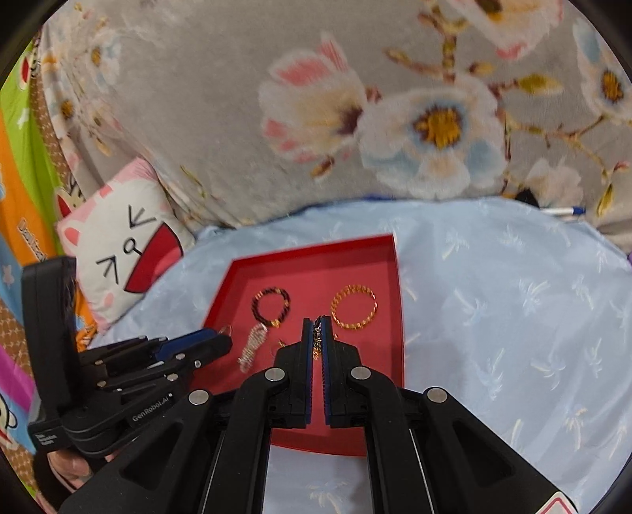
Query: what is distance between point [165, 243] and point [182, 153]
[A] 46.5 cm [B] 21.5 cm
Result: [B] 21.5 cm
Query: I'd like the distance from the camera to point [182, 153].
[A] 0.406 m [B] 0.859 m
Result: [A] 0.406 m
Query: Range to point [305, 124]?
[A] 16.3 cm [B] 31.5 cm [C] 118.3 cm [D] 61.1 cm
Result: [B] 31.5 cm
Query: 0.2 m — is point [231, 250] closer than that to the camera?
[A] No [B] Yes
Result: [A] No
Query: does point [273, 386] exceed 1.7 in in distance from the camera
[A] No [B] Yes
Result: [B] Yes
